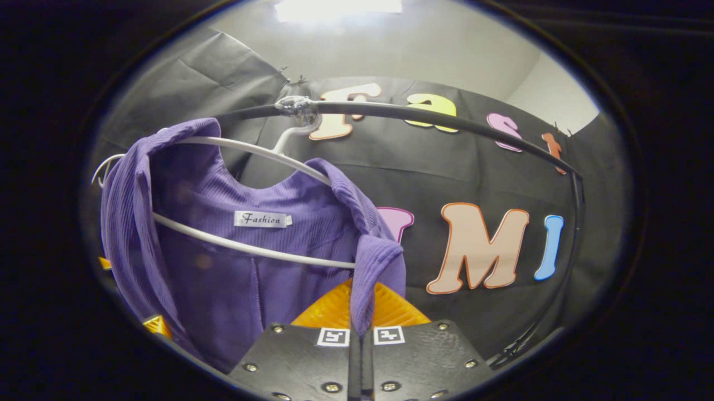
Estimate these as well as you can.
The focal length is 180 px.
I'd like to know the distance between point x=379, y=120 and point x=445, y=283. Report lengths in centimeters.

I get 65.0cm.

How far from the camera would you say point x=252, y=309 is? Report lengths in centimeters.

13.2cm.

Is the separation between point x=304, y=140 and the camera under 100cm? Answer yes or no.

yes

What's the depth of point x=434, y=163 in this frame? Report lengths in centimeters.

Roughly 49.5cm.

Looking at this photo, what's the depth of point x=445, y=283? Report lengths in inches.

16.1in, roughly.

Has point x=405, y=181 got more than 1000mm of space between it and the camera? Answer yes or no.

no

